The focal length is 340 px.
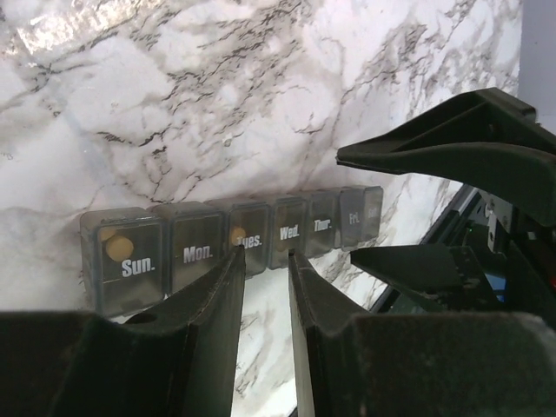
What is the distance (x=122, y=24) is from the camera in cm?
13.2

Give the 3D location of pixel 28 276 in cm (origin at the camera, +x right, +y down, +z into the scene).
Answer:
(-9.5, 2.4, 12.6)

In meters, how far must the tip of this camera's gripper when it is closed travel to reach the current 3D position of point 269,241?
0.03

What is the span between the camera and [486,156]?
4.99 inches

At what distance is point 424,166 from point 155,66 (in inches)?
4.98

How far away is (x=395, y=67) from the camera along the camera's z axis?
273mm

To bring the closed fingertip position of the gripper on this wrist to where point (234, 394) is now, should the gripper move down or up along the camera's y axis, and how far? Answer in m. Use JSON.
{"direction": "down", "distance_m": 0.099}

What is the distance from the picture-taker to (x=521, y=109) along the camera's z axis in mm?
141

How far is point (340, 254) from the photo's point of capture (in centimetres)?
27.1

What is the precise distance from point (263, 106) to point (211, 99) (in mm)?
34

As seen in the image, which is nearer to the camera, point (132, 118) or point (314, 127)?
point (132, 118)

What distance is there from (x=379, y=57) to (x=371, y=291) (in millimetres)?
202

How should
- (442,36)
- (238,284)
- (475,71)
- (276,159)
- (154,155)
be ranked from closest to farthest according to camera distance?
(238,284), (154,155), (276,159), (442,36), (475,71)

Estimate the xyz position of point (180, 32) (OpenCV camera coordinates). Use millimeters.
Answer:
(-44, -79, 148)

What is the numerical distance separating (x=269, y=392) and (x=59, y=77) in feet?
0.74

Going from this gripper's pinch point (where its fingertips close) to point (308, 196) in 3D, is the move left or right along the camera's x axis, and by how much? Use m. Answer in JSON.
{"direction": "right", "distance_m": 0.023}

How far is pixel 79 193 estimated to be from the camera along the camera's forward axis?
0.436 ft

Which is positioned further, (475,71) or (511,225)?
(475,71)

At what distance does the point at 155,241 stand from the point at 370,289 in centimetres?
23.5

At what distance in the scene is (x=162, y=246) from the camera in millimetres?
137

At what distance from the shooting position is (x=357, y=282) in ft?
0.98

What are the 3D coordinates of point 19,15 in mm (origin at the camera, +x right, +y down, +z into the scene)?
(-85, -65, 110)

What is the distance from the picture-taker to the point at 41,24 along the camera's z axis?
0.12 metres

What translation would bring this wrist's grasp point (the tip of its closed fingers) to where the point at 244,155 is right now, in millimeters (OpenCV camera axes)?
(-13, -50, 36)

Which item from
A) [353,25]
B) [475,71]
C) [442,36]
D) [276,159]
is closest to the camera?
[276,159]
